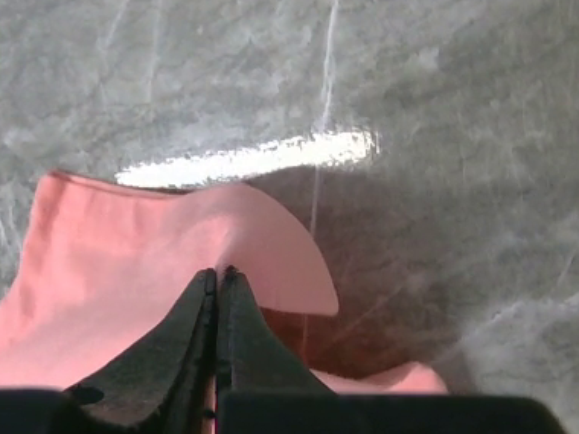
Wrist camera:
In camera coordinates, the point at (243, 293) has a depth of 12.4 centimetres.
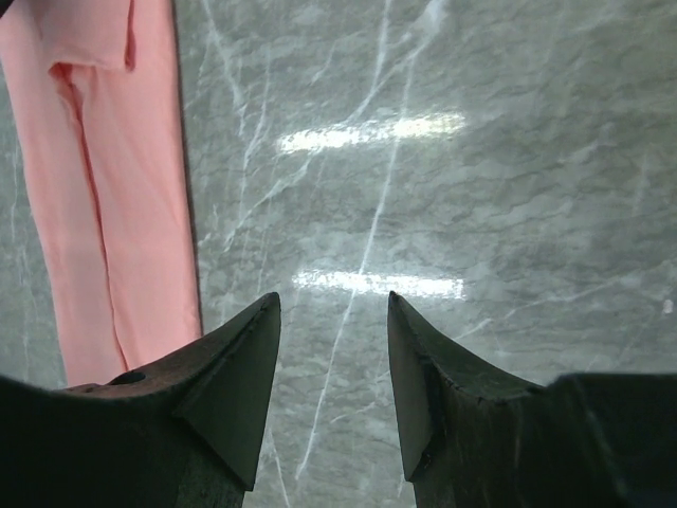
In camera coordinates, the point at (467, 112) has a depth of 21.9 centimetres.
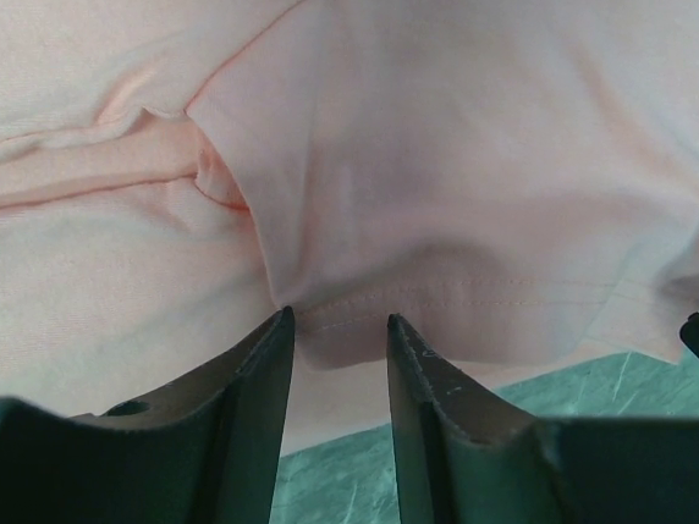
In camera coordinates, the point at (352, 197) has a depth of 14.3 centimetres.
